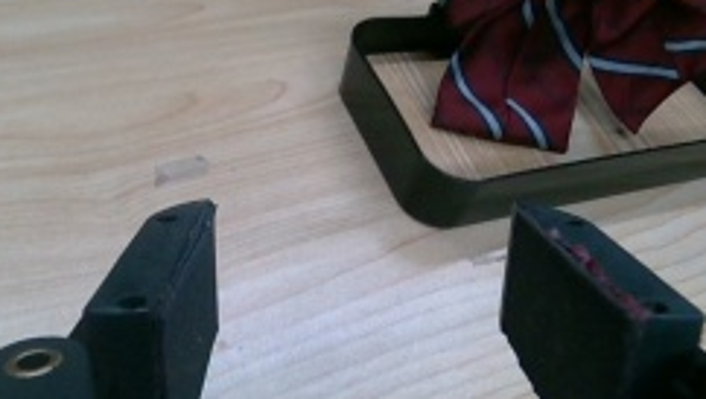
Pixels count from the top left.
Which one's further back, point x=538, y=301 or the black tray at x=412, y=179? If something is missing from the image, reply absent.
black tray at x=412, y=179
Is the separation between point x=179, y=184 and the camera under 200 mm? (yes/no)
no
